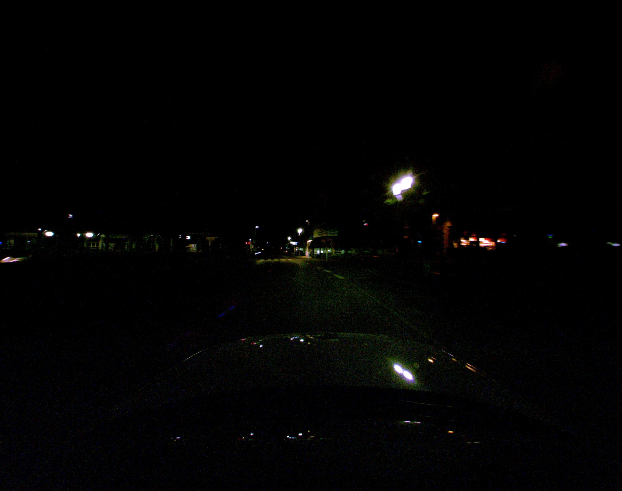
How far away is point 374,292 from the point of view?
7.41 metres

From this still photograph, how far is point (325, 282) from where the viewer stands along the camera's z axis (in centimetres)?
965

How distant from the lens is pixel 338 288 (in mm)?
8084

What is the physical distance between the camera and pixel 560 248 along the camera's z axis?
9.74 metres

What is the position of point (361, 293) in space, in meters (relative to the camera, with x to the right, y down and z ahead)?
(1.42, 1.51, 7.17)

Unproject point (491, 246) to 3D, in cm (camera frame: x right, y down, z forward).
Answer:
(2834, 34, 3751)

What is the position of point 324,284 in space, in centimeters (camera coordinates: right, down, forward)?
(34, 157, 908)

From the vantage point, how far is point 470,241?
35507 millimetres

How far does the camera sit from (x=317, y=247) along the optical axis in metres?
39.0

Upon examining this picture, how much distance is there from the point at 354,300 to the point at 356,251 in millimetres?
28024

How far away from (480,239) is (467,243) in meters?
1.79

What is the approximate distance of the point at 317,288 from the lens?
8.34 m

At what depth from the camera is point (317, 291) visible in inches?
301

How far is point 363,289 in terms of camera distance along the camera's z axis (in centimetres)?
786
